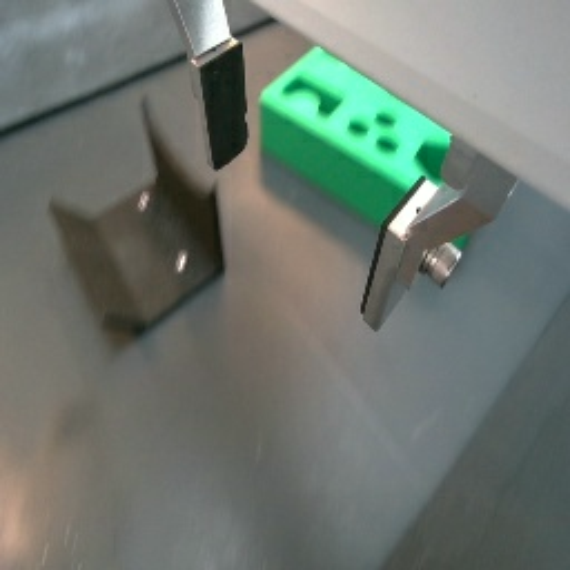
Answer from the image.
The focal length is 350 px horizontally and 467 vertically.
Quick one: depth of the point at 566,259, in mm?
~334 mm.

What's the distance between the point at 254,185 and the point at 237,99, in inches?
~8.3 in.

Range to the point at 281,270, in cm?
~32.1 cm.

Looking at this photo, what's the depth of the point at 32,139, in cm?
~40.5 cm.

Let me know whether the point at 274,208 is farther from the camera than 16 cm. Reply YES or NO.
YES.

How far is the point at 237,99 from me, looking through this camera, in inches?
~6.5 in.

